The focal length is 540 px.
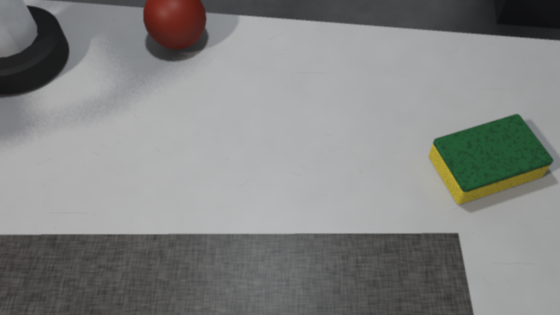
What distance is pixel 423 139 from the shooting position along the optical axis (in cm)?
52.9

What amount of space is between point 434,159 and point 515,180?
72mm

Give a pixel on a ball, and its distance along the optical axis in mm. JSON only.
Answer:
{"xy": [174, 16], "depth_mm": 557}

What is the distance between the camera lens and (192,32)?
0.57 m

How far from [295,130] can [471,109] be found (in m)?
0.18

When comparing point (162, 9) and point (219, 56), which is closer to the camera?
point (162, 9)

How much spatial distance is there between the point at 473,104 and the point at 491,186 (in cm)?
11.1

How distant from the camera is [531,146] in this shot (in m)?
0.49

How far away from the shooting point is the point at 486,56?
590 millimetres

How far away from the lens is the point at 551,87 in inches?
22.15

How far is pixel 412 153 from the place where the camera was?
52.0 centimetres

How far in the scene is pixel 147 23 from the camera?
57.0 centimetres

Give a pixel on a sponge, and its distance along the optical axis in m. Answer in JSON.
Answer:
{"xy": [489, 158], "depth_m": 0.481}

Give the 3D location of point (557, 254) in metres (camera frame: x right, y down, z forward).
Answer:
(0.235, 0.082, 0.457)

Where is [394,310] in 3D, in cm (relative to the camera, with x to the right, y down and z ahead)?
(9.2, 12.3, 43.3)

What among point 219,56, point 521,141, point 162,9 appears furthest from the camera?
point 219,56

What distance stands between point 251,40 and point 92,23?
189mm

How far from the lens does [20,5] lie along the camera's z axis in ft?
1.78
